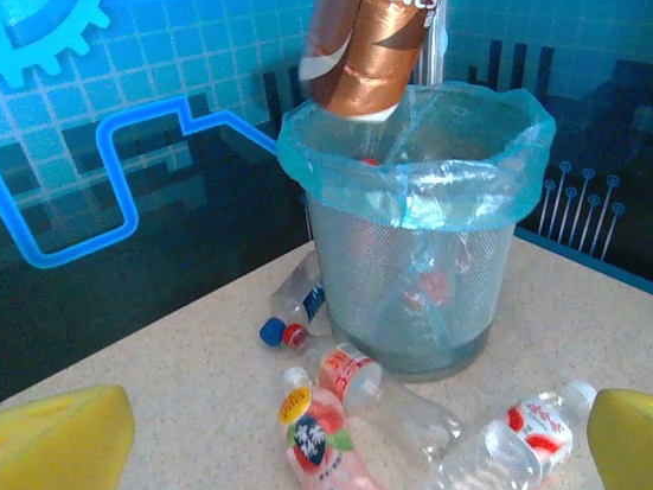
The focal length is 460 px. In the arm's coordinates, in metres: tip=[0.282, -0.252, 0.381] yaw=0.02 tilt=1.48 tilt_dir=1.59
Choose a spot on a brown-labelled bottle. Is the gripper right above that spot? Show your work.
Brown-labelled bottle: at (375, 31)
Going straight down, the gripper lands: below the picture
Gap right in the picture ≈ 0.010 m
Gap up in the picture ≈ 0.180 m
Picture right, in the arm's axes = (cos(yaw), sin(yaw)) = (cos(0.02), sin(0.02)) = (1.000, 0.020)
Picture up, in the arm's axes = (-sin(yaw), cos(yaw)) = (-0.020, 1.000)
Move = gap right * picture right + gap up * picture up = 0.010 * (1.000, 0.020) + 0.180 * (-0.020, 1.000) = (0.006, 0.180) m
Goal = tip + move = (0.282, -0.252) + (0.006, 0.180) = (0.288, -0.072) m
Length of the move = sqrt(0.006^2 + 0.180^2) = 0.180 m
Lined up (within 0.02 m)? 0.180 >= 0.02, so no
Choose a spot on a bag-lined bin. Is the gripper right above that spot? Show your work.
Bag-lined bin: at (410, 281)
Going straight down, the gripper lands: below the picture
Gap right in the picture ≈ 0.047 m
Gap up in the picture ≈ 0.306 m
Picture right, in the arm's axes = (cos(yaw), sin(yaw)) = (cos(0.02), sin(0.02)) = (1.000, 0.020)
Picture up, in the arm's axes = (-sin(yaw), cos(yaw)) = (-0.020, 1.000)
Move = gap right * picture right + gap up * picture up = 0.047 * (1.000, 0.020) + 0.306 * (-0.020, 1.000) = (0.041, 0.307) m
Goal = tip + move = (0.282, -0.252) + (0.041, 0.307) = (0.323, 0.055) m
Length of the move = sqrt(0.041^2 + 0.307^2) = 0.310 m
Lined up (within 0.02 m)? 0.310 >= 0.02, so no
